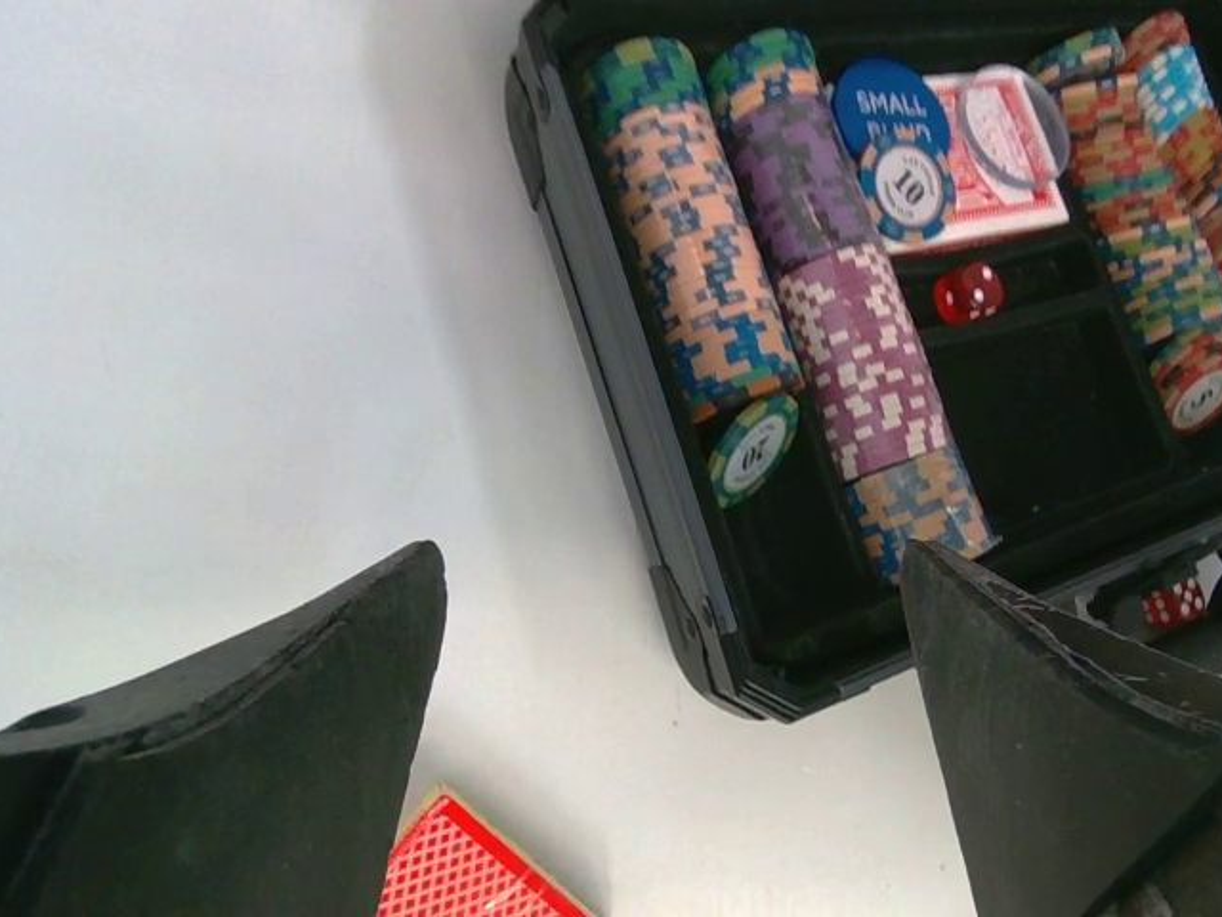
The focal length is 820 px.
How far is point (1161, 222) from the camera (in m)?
0.311
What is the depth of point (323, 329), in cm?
23.8
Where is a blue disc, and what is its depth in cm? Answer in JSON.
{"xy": [883, 100], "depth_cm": 29.3}
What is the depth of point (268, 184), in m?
0.242
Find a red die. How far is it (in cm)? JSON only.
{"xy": [967, 287], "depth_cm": 29.6}
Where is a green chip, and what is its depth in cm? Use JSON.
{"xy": [758, 438], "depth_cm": 24.7}
